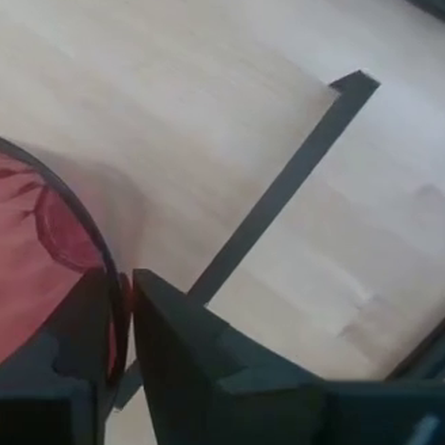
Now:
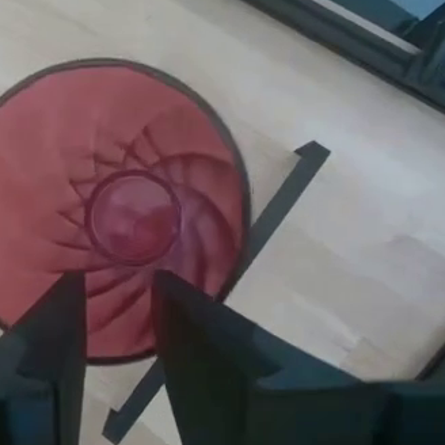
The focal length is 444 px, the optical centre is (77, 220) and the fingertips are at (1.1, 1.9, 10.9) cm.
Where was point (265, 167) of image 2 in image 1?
[295, 106]
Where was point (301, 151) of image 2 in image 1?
[341, 84]
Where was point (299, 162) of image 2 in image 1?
[337, 98]
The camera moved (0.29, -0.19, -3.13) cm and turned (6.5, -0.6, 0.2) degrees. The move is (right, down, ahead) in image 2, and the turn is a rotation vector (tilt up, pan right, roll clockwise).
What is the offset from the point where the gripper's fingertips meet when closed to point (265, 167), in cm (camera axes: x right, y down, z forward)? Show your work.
In image 1: (295, 106)
Lens distortion: small
With the camera's turn undone = (295, 106) rotated by (-6.5, 0.6, -0.2) degrees = (296, 157)
Parallax in x = 296 - 265 = 31 px
Pixels from centre = 296 - 77 = 219 px
Depth = (focal length × move right - pixels from centre × move ahead) / parallax = (444 × 0.29 - 219 × (-3.13)) / 31 = (128.76 - (-685.47)) / 31 = 814.23 / 31 = 26.3 cm
Right of the camera = (x - centre x) × depth / focal length = (265 - 77) × 26.3 / 444 = 11.1 cm
Down from the camera = (y - centre y) × depth / focal length = (167 - 220) × 26.3 / 444 = -3.1 cm
Offset = (right, down, depth) - fingertips = (11.1, -3.1, 26.3) - (1.1, 1.9, 10.9) = (10.0, -5.0, 15.4) cm
Between the fingers? no
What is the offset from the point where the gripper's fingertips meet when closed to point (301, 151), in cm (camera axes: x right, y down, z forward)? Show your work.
In image 1: (341, 84)
Lens distortion: small
With the camera's turn undone = (341, 84) rotated by (-6.5, 0.6, -0.2) degrees = (340, 136)
Parallax in x = 340 - 301 = 39 px
Pixels from centre = 340 - 77 = 263 px
Depth = (focal length × move right - pixels from centre × move ahead) / parallax = (444 × 0.29 - 263 × (-3.13)) / 39 = (128.76 - (-823.19)) / 39 = 951.95 / 39 = 24.4 cm
Right of the camera ≈ 12.5 cm
Down from the camera ≈ -3.8 cm
Offset = (right, down, depth) - fingertips = (12.5, -3.8, 24.4) - (1.1, 1.9, 10.9) = (11.4, -5.7, 13.5) cm
Between the fingers? no
